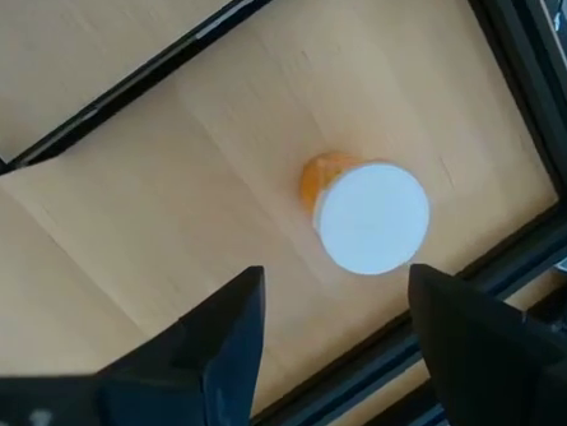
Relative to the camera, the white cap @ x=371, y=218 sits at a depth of 6.2 in.
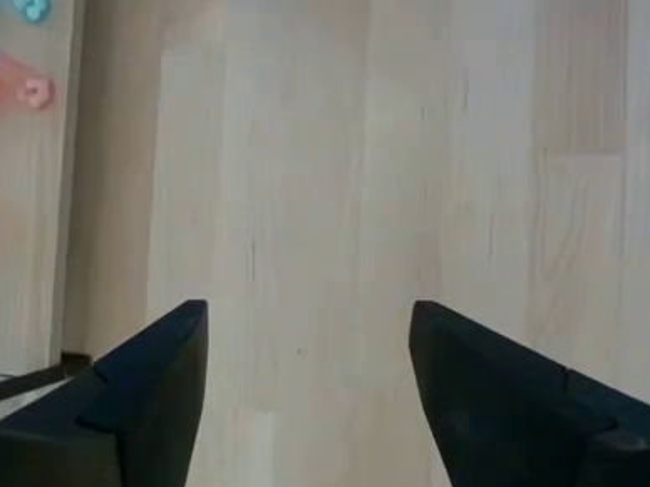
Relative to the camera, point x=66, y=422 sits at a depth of 2.3 in.
